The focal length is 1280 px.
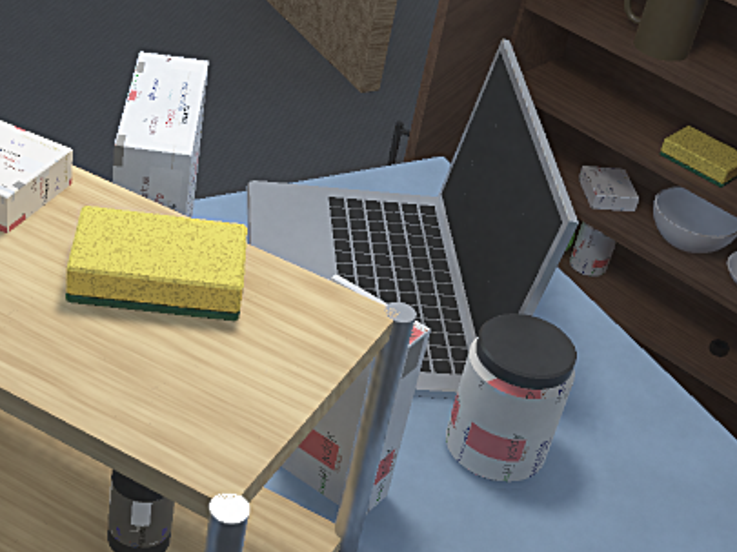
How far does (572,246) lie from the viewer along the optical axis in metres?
2.182

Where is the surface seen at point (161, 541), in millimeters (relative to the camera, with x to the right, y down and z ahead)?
(-146, 187, 892)

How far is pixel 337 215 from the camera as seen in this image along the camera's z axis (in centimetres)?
129.5

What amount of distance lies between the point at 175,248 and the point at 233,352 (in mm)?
79

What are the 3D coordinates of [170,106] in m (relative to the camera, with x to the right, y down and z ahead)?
(-0.161, -0.137, 1.038)

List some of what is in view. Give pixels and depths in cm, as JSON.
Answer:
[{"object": "laptop", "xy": [443, 237], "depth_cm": 129.7}, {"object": "sponge", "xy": [157, 263], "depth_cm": 78.3}, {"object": "jar", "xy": [510, 398], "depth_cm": 99.0}]

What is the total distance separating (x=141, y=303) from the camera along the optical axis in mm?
783

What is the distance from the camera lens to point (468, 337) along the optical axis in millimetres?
1174

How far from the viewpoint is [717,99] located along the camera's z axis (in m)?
1.791

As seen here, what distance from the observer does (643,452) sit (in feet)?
3.635

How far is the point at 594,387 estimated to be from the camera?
1.168 meters

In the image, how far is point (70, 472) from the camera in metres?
0.950
